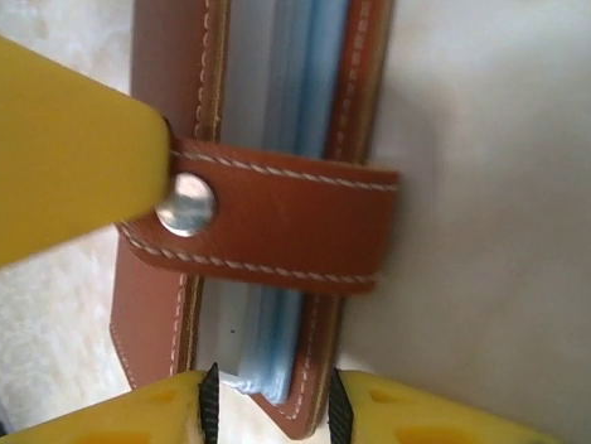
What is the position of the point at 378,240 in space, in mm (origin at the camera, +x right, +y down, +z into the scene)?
(14, 3, 83)

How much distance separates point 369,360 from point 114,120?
0.07 metres

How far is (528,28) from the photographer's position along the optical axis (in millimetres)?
72

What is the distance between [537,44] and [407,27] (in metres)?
0.02

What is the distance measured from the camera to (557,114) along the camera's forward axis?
0.229ft

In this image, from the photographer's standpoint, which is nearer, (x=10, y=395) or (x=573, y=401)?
(x=573, y=401)

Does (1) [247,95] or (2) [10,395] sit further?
(2) [10,395]

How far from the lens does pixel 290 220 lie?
0.259ft

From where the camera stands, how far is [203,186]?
3.00 inches

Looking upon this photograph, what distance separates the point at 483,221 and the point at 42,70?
66 mm

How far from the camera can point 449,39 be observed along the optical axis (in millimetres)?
81

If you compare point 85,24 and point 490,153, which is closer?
point 490,153

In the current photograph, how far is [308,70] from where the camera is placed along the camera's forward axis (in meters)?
0.09

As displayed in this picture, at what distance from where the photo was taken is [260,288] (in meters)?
0.10

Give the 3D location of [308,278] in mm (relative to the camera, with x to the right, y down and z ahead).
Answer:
(2, 9, 82)

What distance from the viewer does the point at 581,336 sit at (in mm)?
70

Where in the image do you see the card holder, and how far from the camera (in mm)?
(284, 221), 79 mm

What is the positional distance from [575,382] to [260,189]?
0.05 metres
